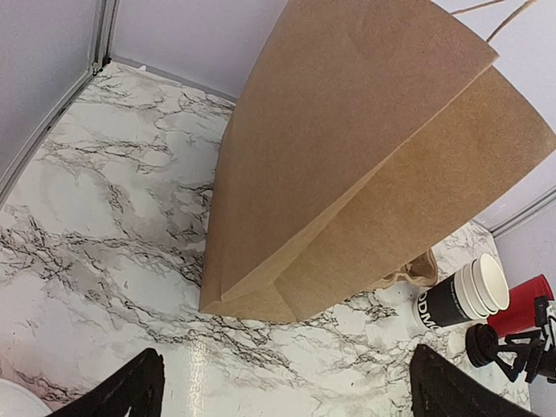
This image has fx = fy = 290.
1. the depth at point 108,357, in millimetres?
It's about 216 mm away.
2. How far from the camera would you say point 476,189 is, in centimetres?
13.5 cm.
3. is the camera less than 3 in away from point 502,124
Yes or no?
no
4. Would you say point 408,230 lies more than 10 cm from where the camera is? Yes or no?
yes
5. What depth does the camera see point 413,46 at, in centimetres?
It's 9.8 cm away.
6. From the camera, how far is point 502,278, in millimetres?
356 mm.
